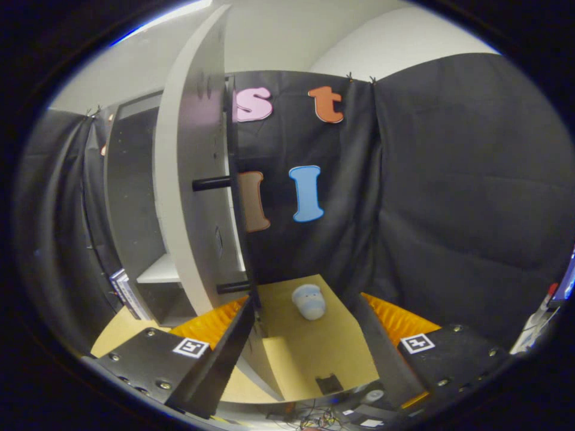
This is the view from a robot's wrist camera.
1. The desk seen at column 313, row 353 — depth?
About 477 millimetres.
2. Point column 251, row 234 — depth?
About 966 millimetres.
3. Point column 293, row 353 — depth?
About 487 millimetres.
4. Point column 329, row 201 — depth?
About 1037 millimetres.
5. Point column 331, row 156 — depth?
About 983 millimetres.
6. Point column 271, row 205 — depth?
About 959 millimetres.
